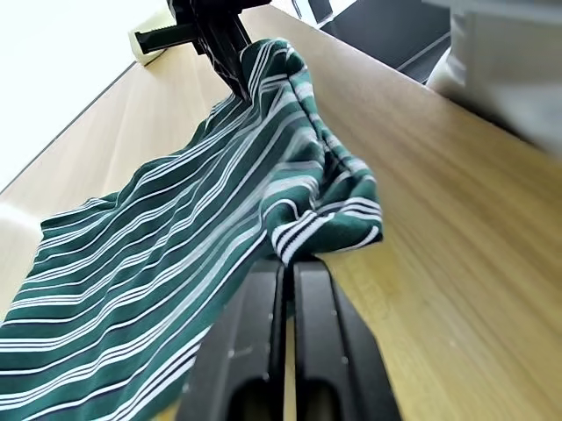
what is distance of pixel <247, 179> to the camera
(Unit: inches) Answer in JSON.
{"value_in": 6.5}

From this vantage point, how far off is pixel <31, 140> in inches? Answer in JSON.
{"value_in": 27.1}

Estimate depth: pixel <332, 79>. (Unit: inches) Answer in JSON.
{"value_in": 8.1}

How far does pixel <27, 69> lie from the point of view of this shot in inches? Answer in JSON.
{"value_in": 23.4}

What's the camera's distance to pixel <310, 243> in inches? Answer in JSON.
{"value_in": 3.6}

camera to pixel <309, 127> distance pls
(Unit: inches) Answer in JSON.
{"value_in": 5.9}

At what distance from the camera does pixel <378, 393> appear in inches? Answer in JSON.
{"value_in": 1.9}

